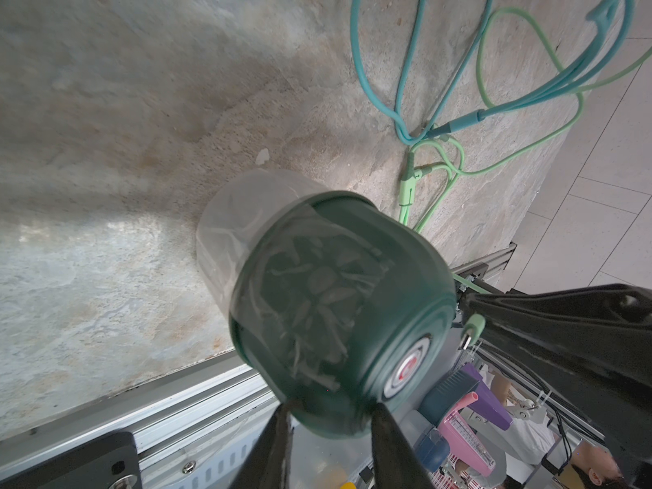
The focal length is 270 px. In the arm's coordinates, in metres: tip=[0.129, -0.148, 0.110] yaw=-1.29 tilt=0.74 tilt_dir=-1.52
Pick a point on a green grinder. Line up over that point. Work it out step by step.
Green grinder: at (357, 306)
Going straight down, the gripper lands at: (331, 411)
Error right in the image ≈ 0.011 m
Error up in the image ≈ 0.039 m
Image right, in the arm's axes = (cos(yaw), sin(yaw)) = (cos(-1.29), sin(-1.29)) = (0.277, -0.961)
Image up, in the arm's axes = (-sin(yaw), cos(yaw)) = (0.961, 0.277)
Move = error right × image right + error up × image up = 0.011 × (0.277, -0.961) + 0.039 × (0.961, 0.277) = (0.041, 0.000) m
Target = tip + move = (0.129, -0.148) + (0.041, 0.000) = (0.170, -0.148) m
Distance to move = √(0.041² + 0.000²) = 0.041 m
Already lined up (within 0.02 m)? 0.041 ≥ 0.02, so no
